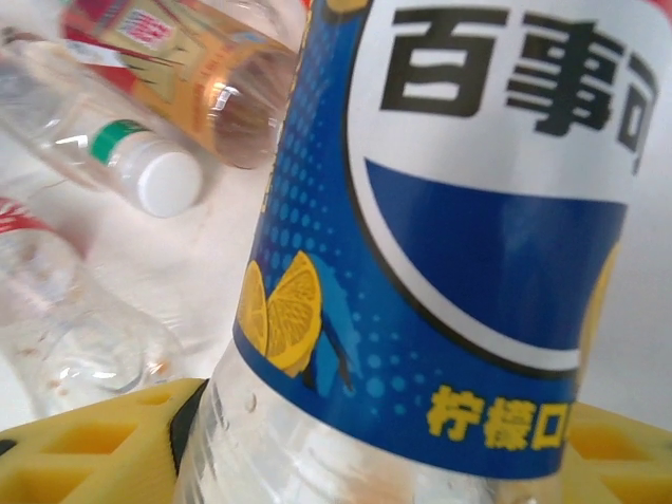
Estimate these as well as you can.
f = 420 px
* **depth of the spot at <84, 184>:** 9 inches.
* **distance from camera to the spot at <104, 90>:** 9 inches.
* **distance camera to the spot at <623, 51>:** 2 inches.
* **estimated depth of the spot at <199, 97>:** 7 inches.
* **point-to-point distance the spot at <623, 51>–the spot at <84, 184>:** 10 inches.
